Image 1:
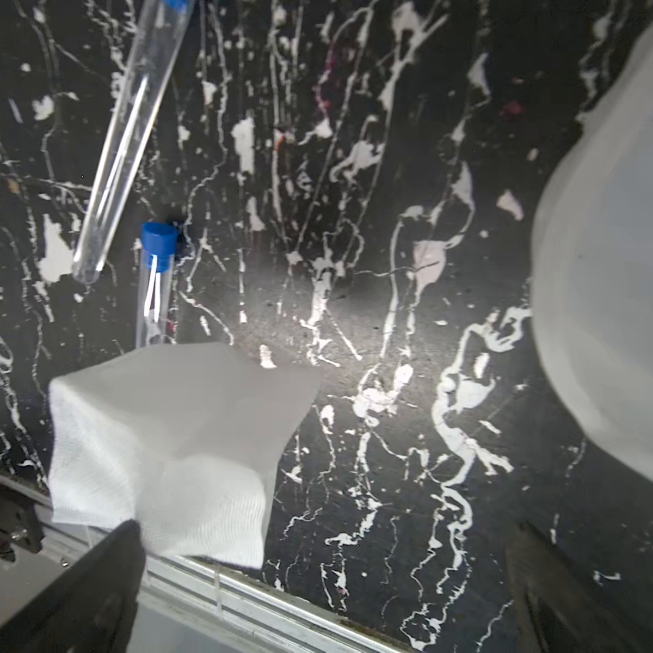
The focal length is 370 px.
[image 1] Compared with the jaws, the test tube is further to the left in the image.
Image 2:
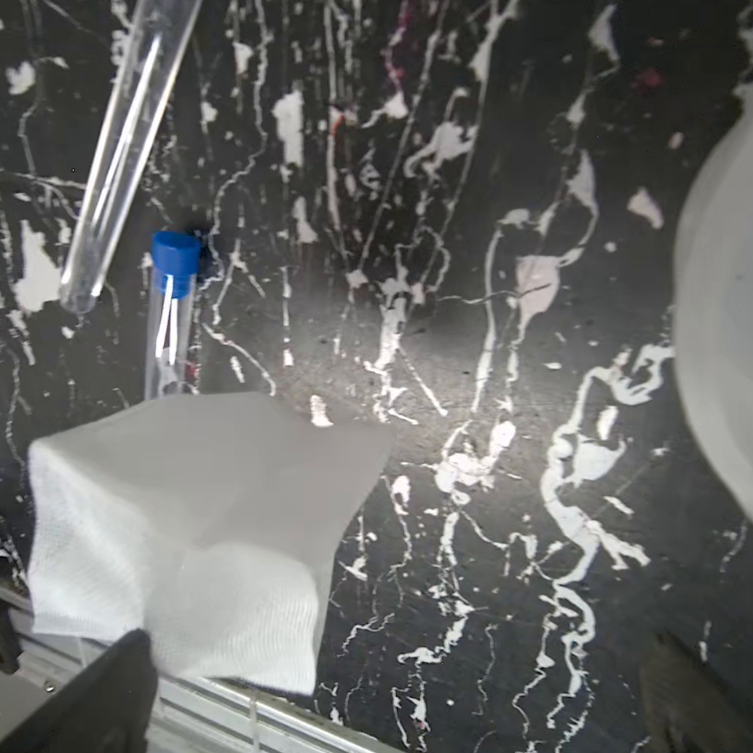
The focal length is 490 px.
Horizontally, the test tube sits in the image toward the left.
